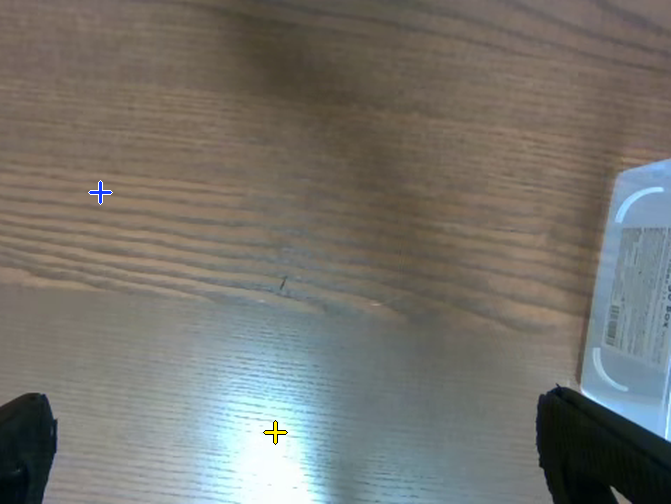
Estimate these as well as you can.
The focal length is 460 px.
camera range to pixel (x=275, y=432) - 0.319 metres
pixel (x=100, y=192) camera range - 0.302 metres
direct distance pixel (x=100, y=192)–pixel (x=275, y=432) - 0.206 metres
